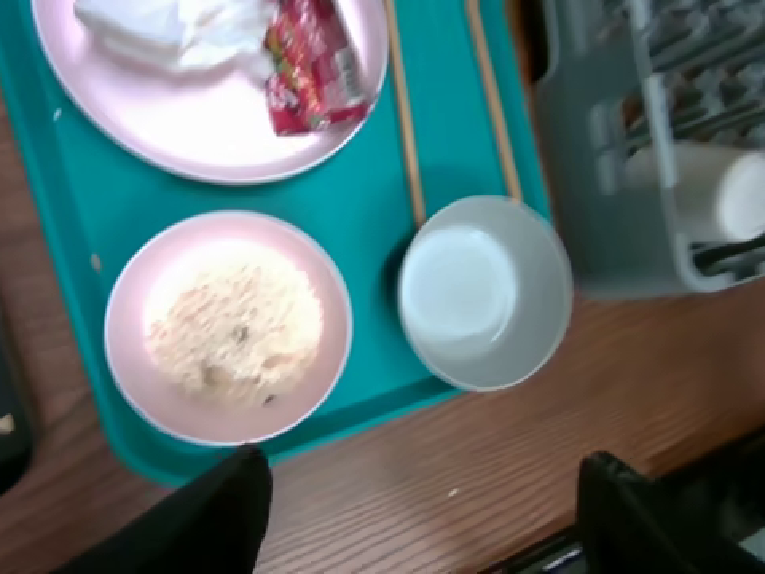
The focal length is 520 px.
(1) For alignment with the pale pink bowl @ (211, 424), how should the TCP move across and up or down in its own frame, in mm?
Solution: Left 114 mm, then down 114 mm
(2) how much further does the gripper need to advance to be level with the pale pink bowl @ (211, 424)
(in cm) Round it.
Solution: 14 cm
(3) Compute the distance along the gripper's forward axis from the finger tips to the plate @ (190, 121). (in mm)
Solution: 239 mm
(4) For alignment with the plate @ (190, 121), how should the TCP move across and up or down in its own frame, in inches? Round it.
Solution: Left 5 in, then up 1 in
